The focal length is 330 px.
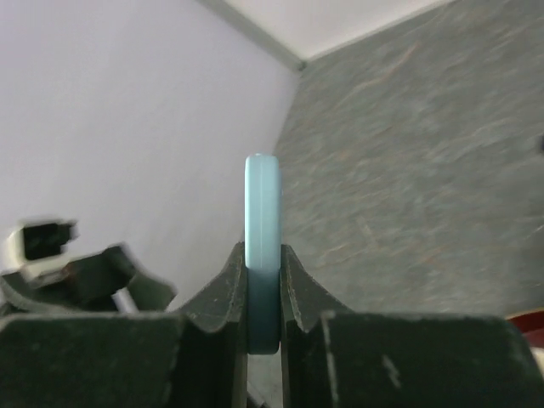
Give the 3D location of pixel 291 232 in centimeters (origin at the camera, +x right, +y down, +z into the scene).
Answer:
(4.0, 5.4, 64.4)

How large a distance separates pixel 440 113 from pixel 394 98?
10.2cm

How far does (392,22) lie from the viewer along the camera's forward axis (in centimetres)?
61.9

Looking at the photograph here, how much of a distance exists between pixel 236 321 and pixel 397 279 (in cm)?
39.4

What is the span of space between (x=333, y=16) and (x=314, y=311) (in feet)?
2.47

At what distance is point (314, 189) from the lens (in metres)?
0.63

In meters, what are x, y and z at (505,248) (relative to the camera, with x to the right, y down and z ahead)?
(0.240, 0.045, 0.335)

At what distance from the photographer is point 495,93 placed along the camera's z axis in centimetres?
40.3

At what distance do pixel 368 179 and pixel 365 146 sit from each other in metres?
0.07

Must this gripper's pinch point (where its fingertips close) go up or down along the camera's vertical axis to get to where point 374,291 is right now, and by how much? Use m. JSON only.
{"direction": "down", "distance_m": 0.095}

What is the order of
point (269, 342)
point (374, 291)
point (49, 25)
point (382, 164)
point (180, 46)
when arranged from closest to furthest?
1. point (269, 342)
2. point (374, 291)
3. point (382, 164)
4. point (49, 25)
5. point (180, 46)

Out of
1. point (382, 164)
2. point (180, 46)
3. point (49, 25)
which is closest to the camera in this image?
point (382, 164)

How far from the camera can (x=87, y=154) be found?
690 millimetres

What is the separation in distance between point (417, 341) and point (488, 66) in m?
0.51

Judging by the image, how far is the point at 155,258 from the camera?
78.4cm

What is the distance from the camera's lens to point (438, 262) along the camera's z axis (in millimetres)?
388

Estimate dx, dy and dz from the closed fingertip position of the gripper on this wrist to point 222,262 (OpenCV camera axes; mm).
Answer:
(-124, 130, 722)

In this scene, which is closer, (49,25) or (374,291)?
(374,291)

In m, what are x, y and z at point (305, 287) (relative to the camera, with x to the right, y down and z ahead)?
(0.010, 0.023, 0.094)

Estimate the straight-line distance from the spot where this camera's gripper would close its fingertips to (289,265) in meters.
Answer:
0.04

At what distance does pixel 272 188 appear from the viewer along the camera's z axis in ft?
0.38

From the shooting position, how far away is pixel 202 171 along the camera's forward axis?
81.7 centimetres

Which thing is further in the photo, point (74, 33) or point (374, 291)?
point (74, 33)

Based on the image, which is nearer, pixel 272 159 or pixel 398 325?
pixel 398 325

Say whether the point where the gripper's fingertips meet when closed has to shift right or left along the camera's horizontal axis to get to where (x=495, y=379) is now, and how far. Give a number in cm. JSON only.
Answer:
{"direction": "right", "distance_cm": 2.3}

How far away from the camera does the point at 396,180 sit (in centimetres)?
48.1

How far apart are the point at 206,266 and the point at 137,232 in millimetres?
194
